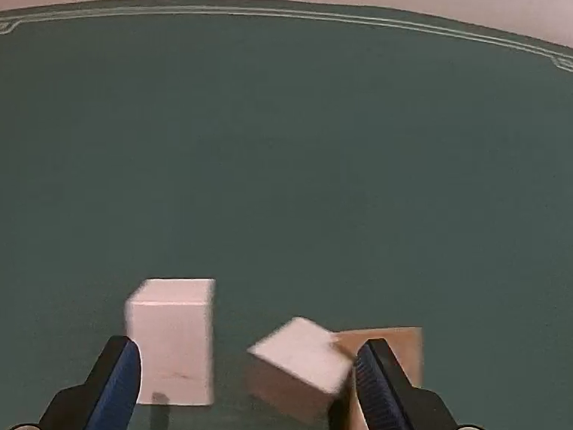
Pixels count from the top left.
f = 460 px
Input: Before the grasp: does the white rectangular block at (295,368) fit within a 5 centimeters grip aperture?
Output: yes
